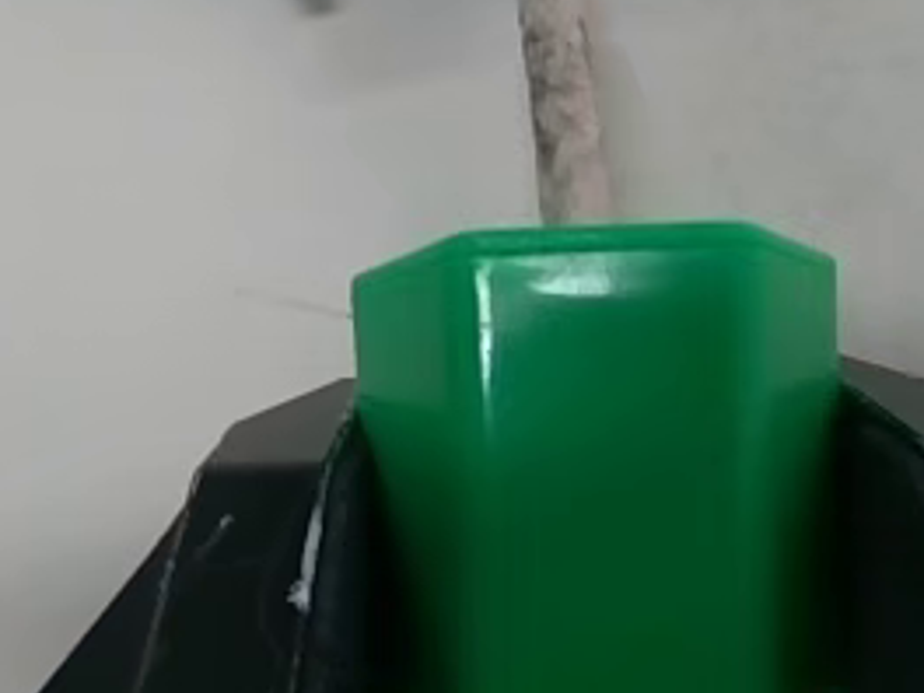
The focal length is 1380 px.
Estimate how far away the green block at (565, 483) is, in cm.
8.3
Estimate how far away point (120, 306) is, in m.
0.110
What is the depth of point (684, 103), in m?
0.108
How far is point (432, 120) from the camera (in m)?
0.110
